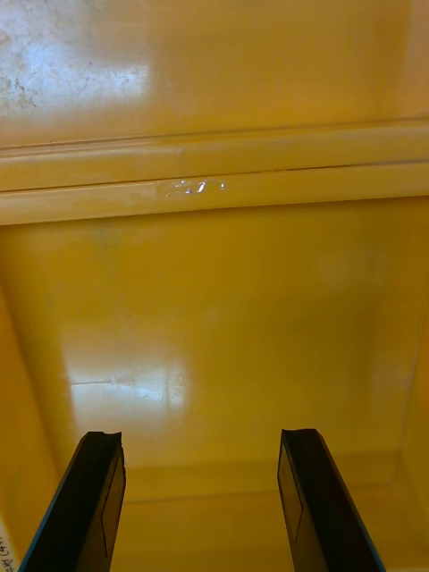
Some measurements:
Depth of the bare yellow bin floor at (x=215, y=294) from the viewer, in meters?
Around 0.248 m.
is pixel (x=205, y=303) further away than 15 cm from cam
yep
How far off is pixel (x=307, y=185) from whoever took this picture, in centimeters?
16.0 cm, roughly.
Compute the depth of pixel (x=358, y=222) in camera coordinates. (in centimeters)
23.1 cm from the camera.
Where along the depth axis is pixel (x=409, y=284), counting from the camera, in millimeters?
246 mm, roughly.
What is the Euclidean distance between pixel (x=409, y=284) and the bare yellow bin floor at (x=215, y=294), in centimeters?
About 13.7 cm.
